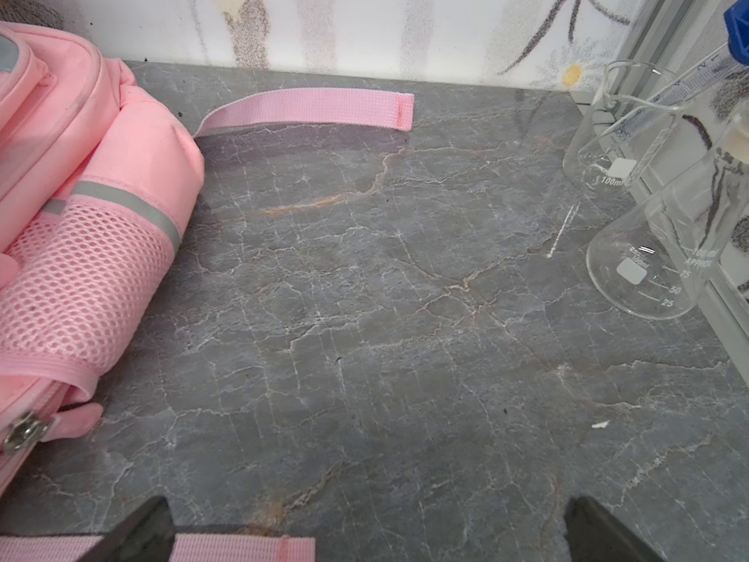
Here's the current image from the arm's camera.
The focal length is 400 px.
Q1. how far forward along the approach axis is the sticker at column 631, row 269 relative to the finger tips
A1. 16.2 centimetres.

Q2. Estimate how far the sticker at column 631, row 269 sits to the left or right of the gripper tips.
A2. Right 15.9 centimetres.

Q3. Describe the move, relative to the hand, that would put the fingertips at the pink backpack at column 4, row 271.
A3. Left 14.9 centimetres, up 2.3 centimetres and forward 8.5 centimetres.

